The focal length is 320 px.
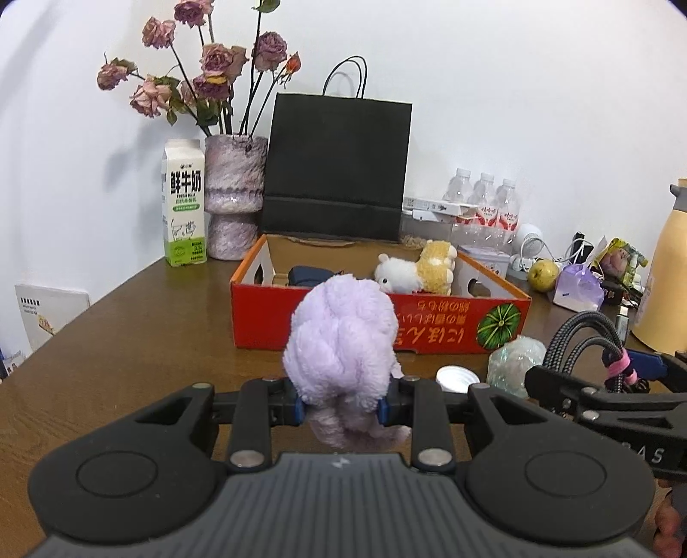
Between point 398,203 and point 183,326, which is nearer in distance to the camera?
point 183,326

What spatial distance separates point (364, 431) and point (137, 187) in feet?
2.554

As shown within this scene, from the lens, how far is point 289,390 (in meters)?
0.108

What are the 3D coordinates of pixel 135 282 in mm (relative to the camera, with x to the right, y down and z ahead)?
(-339, -6, 448)

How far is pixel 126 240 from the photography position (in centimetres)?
67.4

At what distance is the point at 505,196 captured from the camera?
0.659 meters

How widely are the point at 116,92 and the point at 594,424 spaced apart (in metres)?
0.968

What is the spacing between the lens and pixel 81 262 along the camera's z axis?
0.682m

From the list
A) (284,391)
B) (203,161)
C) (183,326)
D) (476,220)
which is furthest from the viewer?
(476,220)

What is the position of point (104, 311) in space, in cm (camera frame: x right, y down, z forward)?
(-31.8, 3.4, 34.2)

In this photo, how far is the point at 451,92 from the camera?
1.958ft

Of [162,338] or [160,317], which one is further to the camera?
[160,317]

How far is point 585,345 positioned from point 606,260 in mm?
801

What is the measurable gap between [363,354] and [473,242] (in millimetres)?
644

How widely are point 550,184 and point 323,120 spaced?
59.4 cm

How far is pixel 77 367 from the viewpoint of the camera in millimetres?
230

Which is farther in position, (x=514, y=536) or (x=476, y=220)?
(x=476, y=220)

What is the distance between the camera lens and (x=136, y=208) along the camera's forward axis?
0.650 m

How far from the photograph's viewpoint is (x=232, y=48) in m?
0.395

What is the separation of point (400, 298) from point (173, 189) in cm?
43.6

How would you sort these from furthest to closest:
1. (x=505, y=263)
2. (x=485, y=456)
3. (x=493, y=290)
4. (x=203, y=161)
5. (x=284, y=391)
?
(x=505, y=263) > (x=203, y=161) > (x=493, y=290) > (x=284, y=391) > (x=485, y=456)

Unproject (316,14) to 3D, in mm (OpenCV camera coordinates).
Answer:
(-58, -606, 521)

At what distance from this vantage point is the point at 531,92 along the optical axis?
23.22 inches
